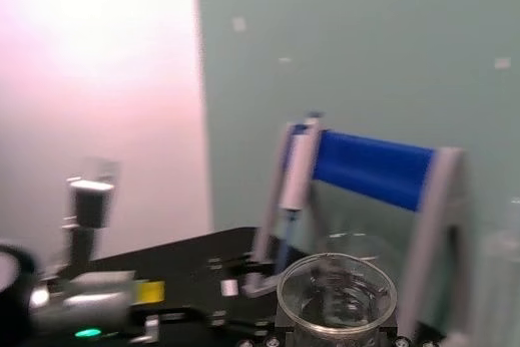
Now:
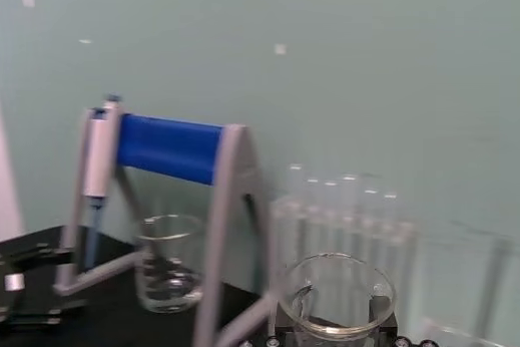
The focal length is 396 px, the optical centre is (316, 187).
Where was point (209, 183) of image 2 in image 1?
[414, 208]
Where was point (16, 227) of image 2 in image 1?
[207, 224]
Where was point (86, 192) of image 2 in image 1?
[283, 204]
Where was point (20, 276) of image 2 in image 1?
[234, 282]
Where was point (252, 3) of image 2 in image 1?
[472, 13]
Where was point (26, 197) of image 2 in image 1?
[218, 197]
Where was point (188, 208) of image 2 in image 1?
[370, 227]
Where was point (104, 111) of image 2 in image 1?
[307, 127]
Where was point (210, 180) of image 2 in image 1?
[415, 205]
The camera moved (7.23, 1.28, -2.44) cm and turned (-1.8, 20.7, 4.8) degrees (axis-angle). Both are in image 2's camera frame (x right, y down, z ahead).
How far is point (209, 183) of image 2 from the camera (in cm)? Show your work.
In image 1: (414, 208)
Lens distortion: small
Without the rotation = (414, 208) rotated by (1.8, -20.7, -4.8) degrees = (270, 193)
Shift in x = 270 - 209 = 61 px
Pixels from centre = 270 - 316 = -46 px
Depth = (focal length · move right - pixels from centre · move ahead) / shift = (396 · 7.23 - (-46) · (-2.44)) / 61 = (2863.08 - 112.24) / 61 = 2750.84 / 61 = 45.1 cm
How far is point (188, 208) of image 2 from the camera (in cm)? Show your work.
In image 1: (370, 227)
Lens distortion: small
Without the rotation = (370, 227) rotated by (1.8, -20.7, -4.8) degrees = (228, 216)
Shift in x = 228 - 188 = 40 px
Pixels from centre = 228 - 316 = -88 px
Depth = (focal length · move right - pixels from centre · move ahead) / shift = (396 · 7.23 - (-88) · (-2.44)) / 40 = (2863.08 - 214.72) / 40 = 2648.36 / 40 = 66.2 cm
